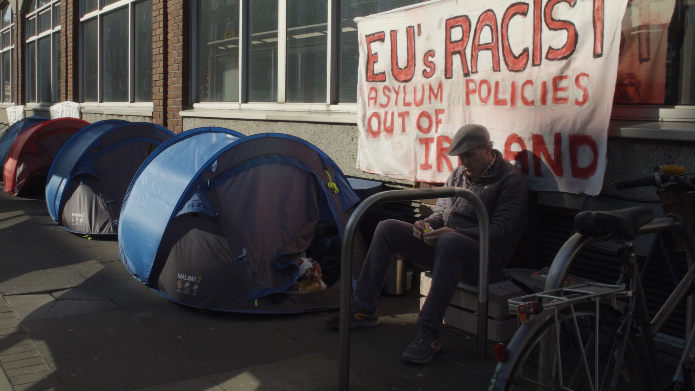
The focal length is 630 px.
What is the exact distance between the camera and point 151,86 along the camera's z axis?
1058 cm

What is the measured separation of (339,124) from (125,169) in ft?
9.28

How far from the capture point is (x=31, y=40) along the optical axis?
18016 millimetres

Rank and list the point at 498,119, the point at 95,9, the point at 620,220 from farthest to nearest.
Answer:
1. the point at 95,9
2. the point at 498,119
3. the point at 620,220

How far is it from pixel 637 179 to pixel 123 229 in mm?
4313

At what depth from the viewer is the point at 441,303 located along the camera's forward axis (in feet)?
12.5

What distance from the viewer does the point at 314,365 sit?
3.73m

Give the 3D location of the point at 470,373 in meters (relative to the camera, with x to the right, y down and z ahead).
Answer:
(0.70, 1.02, 3.61)

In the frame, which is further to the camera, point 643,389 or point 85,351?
point 85,351

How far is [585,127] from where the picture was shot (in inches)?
156

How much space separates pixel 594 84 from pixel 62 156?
658 centimetres

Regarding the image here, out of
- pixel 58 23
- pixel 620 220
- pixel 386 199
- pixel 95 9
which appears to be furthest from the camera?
pixel 58 23

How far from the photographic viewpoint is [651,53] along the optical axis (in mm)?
3916

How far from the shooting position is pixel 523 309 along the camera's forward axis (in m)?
2.29

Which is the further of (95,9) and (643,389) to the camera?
(95,9)

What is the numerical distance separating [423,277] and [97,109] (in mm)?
10164

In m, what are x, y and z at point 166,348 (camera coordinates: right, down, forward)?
(-1.13, 0.96, 3.94)

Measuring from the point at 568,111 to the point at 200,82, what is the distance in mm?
6394

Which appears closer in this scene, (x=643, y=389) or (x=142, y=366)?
(x=643, y=389)

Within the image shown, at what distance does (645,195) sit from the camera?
3791mm

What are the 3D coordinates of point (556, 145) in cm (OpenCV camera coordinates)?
(138, -33, 416)

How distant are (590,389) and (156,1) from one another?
9.03m

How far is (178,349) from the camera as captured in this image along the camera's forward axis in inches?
155
